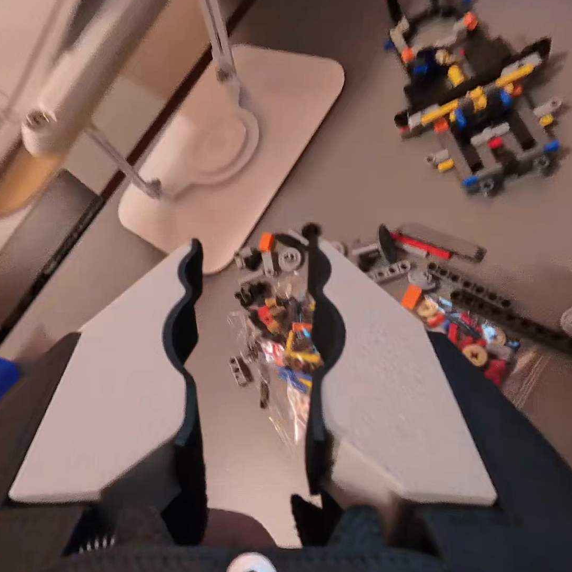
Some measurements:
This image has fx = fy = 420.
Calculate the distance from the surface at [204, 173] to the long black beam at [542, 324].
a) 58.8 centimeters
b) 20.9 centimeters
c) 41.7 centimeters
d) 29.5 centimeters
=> d) 29.5 centimeters
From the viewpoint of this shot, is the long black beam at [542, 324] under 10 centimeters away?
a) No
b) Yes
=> a) No
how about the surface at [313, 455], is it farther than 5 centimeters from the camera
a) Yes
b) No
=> a) Yes
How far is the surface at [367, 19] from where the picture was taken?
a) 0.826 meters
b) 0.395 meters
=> b) 0.395 meters
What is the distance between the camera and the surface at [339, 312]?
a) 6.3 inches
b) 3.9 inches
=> b) 3.9 inches
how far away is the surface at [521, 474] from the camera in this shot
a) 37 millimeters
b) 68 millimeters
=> b) 68 millimeters
